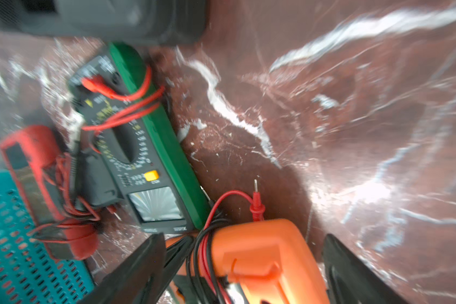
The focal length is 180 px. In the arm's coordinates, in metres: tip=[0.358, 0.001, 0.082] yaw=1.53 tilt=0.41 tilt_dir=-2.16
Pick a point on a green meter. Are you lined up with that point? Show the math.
Green meter: pixel (143, 136)
Going straight down, the gripper lands at: (270, 181)
Error right in the picture ≈ -0.104 m
Error up in the picture ≈ 0.036 m
Picture right, in the arm's axes = (cos(yaw), sin(yaw)) = (cos(1.53), sin(1.53)) = (0.041, 0.999)
Picture up, in the arm's axes = (-sin(yaw), cos(yaw)) = (-0.999, 0.041)
Move = error right × picture right + error up × picture up = -0.104 × (0.041, 0.999) + 0.036 × (-0.999, 0.041) = (-0.040, -0.102) m
Goal = tip + move = (0.358, 0.001) + (-0.040, -0.102) = (0.318, -0.101) m
Distance to move = √((-0.040)² + (-0.102)²) = 0.110 m
Lined up (within 0.02 m)? 0.110 ≥ 0.02, so no
